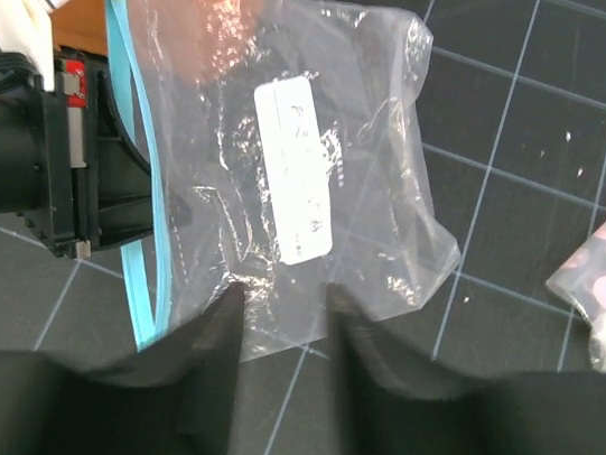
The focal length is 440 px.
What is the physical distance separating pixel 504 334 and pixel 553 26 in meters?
0.325

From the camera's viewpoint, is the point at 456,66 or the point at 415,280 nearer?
the point at 415,280

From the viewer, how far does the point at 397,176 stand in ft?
1.315

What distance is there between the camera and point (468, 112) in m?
0.433

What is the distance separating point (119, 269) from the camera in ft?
1.237

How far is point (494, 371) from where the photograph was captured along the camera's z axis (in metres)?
0.367

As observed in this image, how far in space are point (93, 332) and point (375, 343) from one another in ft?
1.107

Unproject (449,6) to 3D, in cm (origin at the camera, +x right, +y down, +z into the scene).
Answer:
(15.3, -23.1, 46.6)

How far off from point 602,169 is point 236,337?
43.0 cm

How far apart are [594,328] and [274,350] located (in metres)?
0.255

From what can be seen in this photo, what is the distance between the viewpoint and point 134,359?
0.079 metres

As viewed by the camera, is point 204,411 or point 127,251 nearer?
point 204,411

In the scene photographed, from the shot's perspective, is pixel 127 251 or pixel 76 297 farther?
pixel 76 297

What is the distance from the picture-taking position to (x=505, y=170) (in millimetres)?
418

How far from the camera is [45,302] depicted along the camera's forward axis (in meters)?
0.367

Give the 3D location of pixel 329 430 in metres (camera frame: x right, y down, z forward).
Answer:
(0.022, 0.165, 0.349)

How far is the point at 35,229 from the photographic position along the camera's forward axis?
9.02 inches

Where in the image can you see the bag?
[311, 186]
